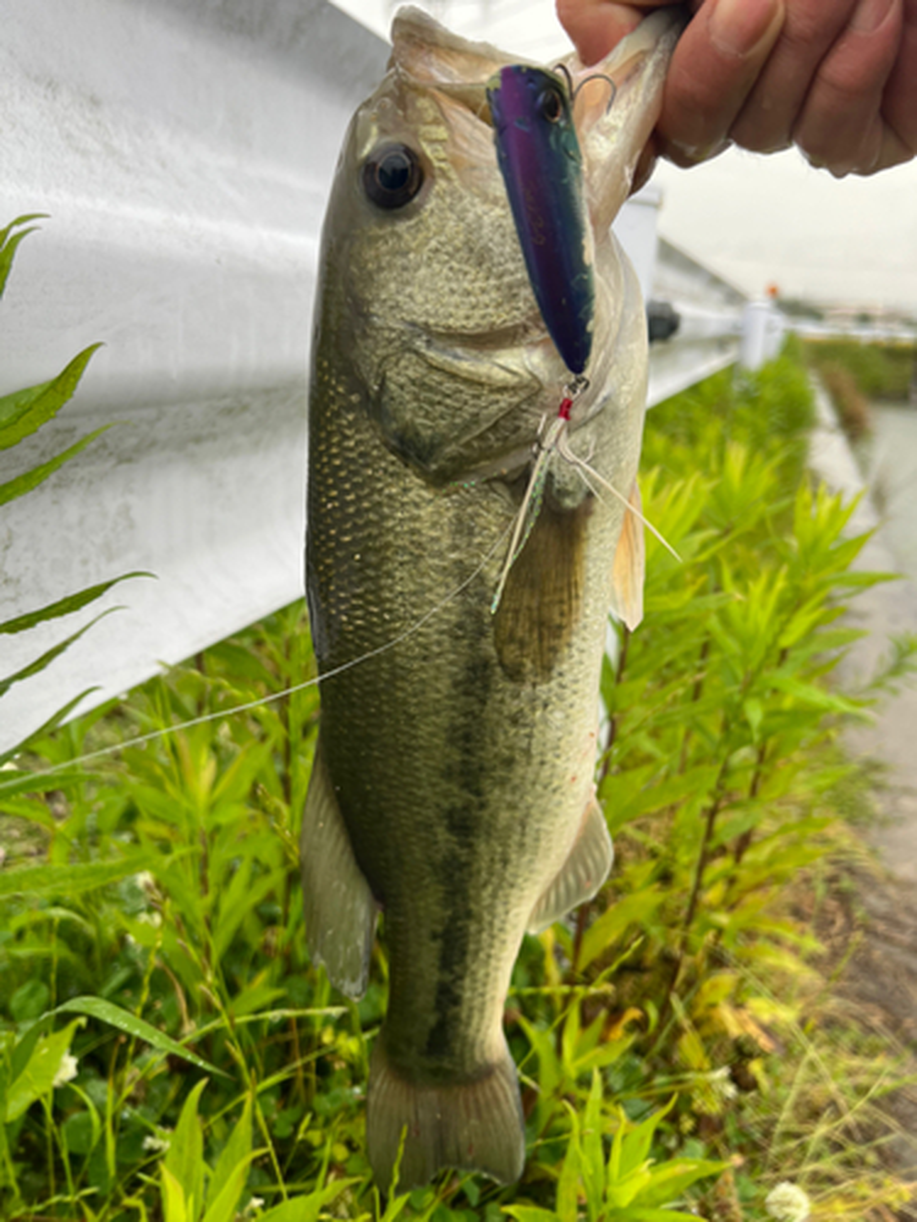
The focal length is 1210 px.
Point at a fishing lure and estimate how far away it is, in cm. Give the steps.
Position in the image: (546, 201)
Edge pixels: (522, 64), (580, 372)
Size in pixels = √((580 − 522)² + (372 − 64)²) = 313 px
Real size ≈ 7.5 cm
Distance from the camera = focal length × real size ÷ size in pixels = 1210 × 7.5 ÷ 313 = 29.0 cm
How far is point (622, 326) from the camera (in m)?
0.355
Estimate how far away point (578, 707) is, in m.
0.378
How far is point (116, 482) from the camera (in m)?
0.379
